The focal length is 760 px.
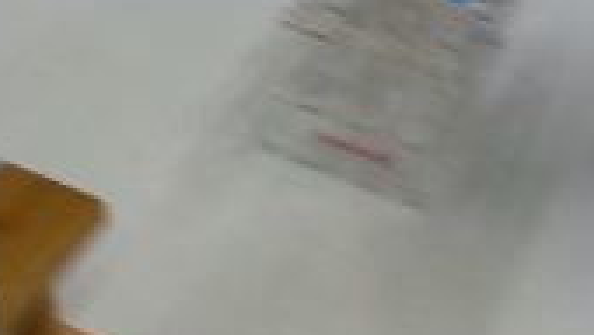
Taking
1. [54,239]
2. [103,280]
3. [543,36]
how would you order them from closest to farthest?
[54,239] < [103,280] < [543,36]

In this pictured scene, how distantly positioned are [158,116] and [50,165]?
5.9 centimetres

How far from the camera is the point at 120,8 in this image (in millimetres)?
434

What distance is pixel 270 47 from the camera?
42.1 cm

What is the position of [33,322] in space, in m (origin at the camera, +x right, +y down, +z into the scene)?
(-0.076, 0.045, 0.214)

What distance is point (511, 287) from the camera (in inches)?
12.25

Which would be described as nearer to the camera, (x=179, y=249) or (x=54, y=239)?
(x=54, y=239)

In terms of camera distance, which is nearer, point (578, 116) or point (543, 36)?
point (578, 116)

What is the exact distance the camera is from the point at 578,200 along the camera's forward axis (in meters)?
0.355

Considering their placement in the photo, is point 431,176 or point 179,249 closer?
point 179,249

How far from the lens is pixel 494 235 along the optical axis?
33.2 centimetres

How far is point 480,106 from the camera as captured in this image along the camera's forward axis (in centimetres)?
40.3

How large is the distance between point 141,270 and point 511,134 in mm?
201

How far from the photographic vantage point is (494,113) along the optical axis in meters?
0.399

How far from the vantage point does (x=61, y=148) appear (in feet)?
1.120

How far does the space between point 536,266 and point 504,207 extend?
36mm

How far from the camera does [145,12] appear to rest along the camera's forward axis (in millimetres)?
433

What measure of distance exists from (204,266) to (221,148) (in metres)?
0.072

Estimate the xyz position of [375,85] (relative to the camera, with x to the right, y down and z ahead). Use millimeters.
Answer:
(32, -34, 315)

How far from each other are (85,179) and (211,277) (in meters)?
0.076

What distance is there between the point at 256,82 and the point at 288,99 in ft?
0.069

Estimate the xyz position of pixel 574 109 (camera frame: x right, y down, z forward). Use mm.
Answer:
(148, -31, 410)

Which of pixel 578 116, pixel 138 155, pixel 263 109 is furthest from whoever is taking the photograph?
pixel 578 116
